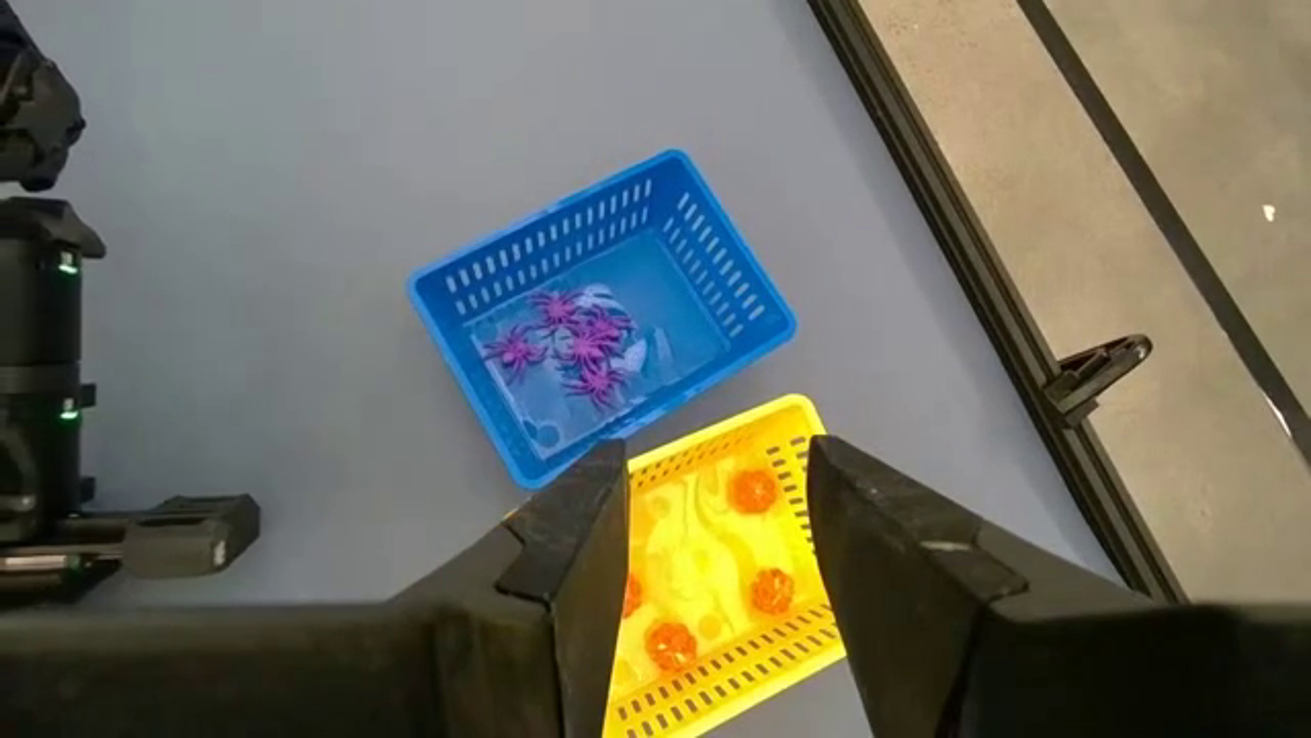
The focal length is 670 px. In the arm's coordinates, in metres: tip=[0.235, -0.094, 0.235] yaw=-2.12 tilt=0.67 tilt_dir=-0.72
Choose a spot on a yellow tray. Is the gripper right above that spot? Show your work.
Yellow tray: pixel (722, 601)
Where the gripper would land: (605, 541)
Gap right in the picture ≈ 0.059 m
Gap up in the picture ≈ -0.029 m
Picture right, in the arm's axes = (cos(yaw), sin(yaw)) = (cos(-2.12), sin(-2.12)) = (-0.522, -0.853)
Picture up, in the arm's axes = (-sin(yaw), cos(yaw)) = (0.853, -0.522)
Move = gap right × picture right + gap up × picture up = 0.059 × (-0.522, -0.853) + (-0.029) × (0.853, -0.522) = (-0.056, -0.035) m
Target = tip + move = (0.235, -0.094) + (-0.056, -0.035) = (0.179, -0.129) m
Distance to move = √((-0.056)² + (-0.035)²) = 0.066 m
Lined up (within 0.02 m)? 0.066 ≥ 0.02, so no
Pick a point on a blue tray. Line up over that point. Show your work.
Blue tray: pixel (605, 308)
Where the gripper would land: (605, 541)
Gap right in the picture ≈ -0.003 m
Gap up in the picture ≈ 0.124 m
Picture right, in the arm's axes = (cos(yaw), sin(yaw)) = (cos(-2.12), sin(-2.12)) = (-0.522, -0.853)
Picture up, in the arm's axes = (-sin(yaw), cos(yaw)) = (0.853, -0.522)
Move = gap right × picture right + gap up × picture up = -0.003 × (-0.522, -0.853) + 0.124 × (0.853, -0.522) = (0.107, -0.062) m
Target = tip + move = (0.235, -0.094) + (0.107, -0.062) = (0.342, -0.156) m
Distance to move = √(0.107² + (-0.062)²) = 0.124 m
Already lined up (within 0.02 m)? 0.124 ≥ 0.02, so no
